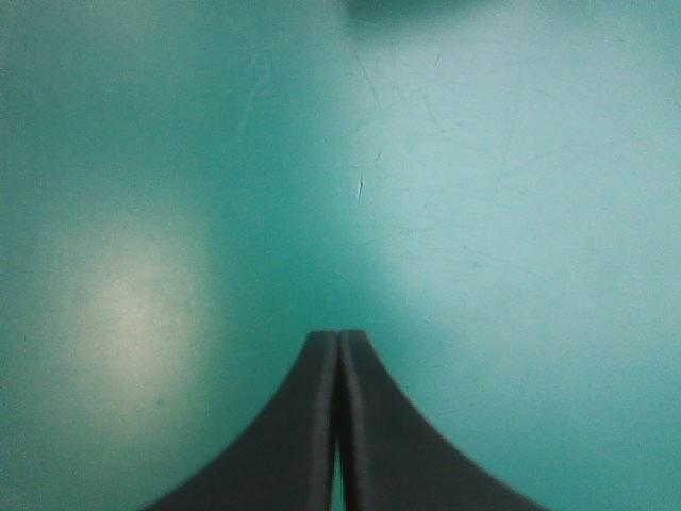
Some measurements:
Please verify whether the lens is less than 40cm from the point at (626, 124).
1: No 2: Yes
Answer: 2: Yes
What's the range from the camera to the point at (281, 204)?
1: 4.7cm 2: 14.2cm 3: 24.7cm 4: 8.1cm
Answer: 3: 24.7cm
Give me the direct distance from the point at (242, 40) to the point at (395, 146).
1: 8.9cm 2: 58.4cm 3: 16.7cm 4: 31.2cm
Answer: 1: 8.9cm
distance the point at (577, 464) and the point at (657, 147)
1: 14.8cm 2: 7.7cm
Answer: 1: 14.8cm
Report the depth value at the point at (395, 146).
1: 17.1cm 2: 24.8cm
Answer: 2: 24.8cm
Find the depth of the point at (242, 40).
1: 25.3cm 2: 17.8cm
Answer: 1: 25.3cm
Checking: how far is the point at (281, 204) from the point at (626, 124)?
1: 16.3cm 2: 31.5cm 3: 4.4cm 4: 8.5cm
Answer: 1: 16.3cm
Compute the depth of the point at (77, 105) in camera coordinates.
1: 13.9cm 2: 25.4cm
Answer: 2: 25.4cm
